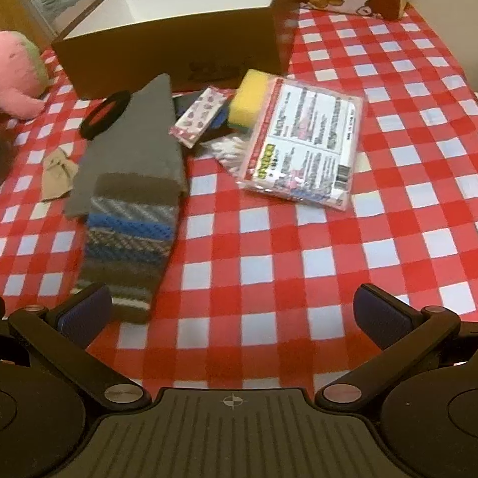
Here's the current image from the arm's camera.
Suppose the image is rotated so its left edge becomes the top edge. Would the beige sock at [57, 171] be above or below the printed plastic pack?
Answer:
Above.
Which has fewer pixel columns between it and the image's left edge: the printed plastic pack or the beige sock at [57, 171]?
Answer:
The beige sock.
